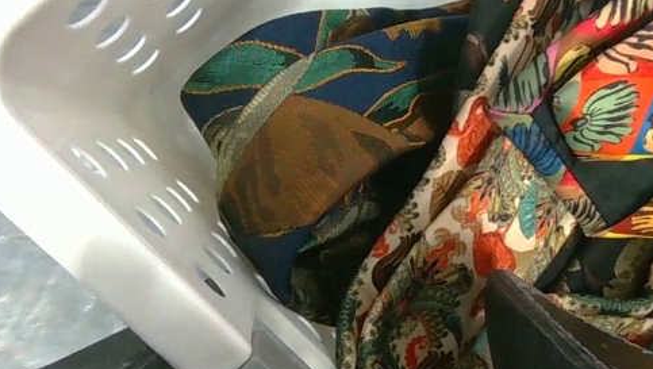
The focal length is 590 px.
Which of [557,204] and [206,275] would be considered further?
[557,204]

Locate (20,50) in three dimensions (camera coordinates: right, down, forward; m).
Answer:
(-0.046, -0.020, 0.093)

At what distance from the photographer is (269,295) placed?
0.13 metres

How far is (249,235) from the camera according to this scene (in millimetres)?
130

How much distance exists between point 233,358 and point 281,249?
0.04 metres

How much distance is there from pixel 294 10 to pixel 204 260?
0.09 m

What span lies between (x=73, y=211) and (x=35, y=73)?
28 millimetres

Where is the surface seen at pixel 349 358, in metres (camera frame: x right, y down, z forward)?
(0.005, 0.034, 0.113)

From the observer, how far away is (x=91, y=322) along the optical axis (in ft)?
0.57

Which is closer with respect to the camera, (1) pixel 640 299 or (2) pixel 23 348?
(1) pixel 640 299

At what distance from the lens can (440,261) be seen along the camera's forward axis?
5.10 inches

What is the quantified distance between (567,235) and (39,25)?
119 mm

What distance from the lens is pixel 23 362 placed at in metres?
0.17

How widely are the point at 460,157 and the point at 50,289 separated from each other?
0.12 meters

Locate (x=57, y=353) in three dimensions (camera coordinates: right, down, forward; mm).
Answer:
(-78, 49, 173)

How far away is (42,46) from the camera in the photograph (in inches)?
3.86

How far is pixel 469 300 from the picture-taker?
5.20 inches

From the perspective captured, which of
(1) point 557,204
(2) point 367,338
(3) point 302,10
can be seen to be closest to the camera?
(2) point 367,338

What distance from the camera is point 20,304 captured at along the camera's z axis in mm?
171

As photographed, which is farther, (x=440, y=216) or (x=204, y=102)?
(x=204, y=102)

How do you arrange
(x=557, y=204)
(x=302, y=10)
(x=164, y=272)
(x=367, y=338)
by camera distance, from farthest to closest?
(x=302, y=10), (x=557, y=204), (x=367, y=338), (x=164, y=272)

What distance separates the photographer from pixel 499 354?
0.12 meters

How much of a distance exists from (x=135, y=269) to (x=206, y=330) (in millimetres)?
14
